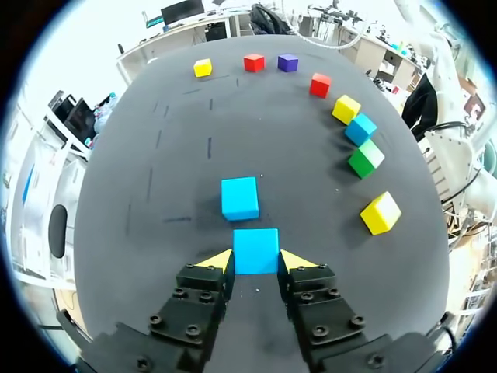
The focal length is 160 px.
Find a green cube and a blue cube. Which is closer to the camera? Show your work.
Green cube: pixel (368, 157), depth: about 14.5 cm
Blue cube: pixel (256, 246), depth: about 10.2 cm
Comparison: 10.2 < 14.5
Closer to the camera: blue cube
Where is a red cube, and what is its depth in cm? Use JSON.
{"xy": [321, 81], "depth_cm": 20.1}
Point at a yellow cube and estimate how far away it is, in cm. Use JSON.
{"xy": [347, 108], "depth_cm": 18.0}
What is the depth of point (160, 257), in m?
0.141
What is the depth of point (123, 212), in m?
0.162
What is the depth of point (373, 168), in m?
0.143
